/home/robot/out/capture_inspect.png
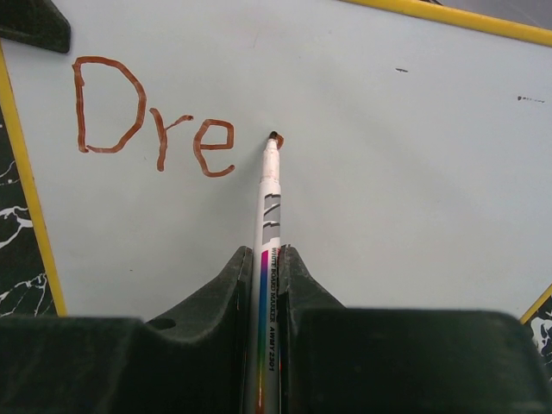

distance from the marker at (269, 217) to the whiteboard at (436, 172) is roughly 0.109m
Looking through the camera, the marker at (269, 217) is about 0.150m away.
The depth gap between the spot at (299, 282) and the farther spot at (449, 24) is 0.056m.
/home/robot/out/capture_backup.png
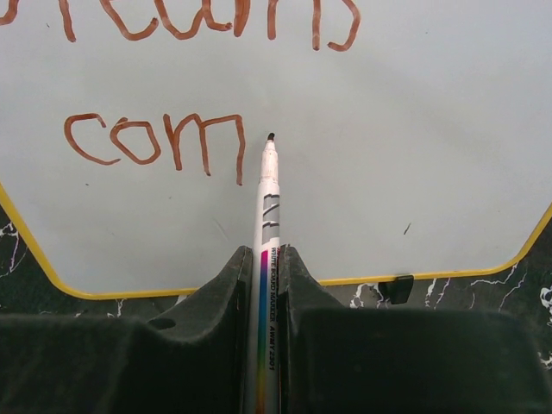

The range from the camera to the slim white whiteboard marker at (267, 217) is 0.146m.
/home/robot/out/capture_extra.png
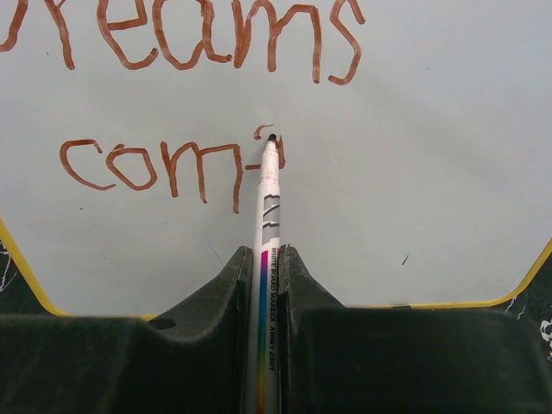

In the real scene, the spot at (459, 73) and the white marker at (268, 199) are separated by 0.107m, point to point.
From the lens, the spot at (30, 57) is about 0.156m away.
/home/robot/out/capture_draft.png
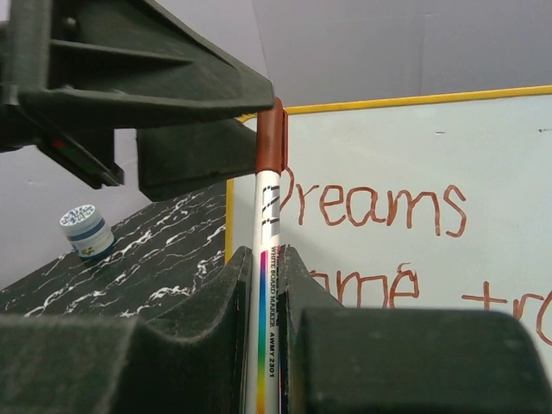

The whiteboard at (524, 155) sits 0.247m from the camera.
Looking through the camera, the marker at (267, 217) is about 0.142m away.
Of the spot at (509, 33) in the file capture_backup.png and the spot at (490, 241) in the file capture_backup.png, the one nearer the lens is the spot at (509, 33) in the file capture_backup.png.
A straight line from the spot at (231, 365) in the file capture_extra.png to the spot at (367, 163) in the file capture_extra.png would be 0.146m long.
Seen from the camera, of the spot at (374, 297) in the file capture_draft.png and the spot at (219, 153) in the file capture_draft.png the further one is the spot at (374, 297) in the file capture_draft.png.
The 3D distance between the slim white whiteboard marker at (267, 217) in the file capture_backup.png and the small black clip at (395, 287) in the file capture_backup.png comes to 0.184m.
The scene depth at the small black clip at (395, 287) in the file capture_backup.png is 0.291m.
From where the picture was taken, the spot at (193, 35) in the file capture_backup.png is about 0.163m away.
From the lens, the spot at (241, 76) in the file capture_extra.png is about 0.166m away.
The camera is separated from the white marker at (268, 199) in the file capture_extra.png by 0.150m.
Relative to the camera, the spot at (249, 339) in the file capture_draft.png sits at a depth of 0.117m.
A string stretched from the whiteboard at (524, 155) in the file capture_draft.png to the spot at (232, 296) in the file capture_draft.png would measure 0.242m.
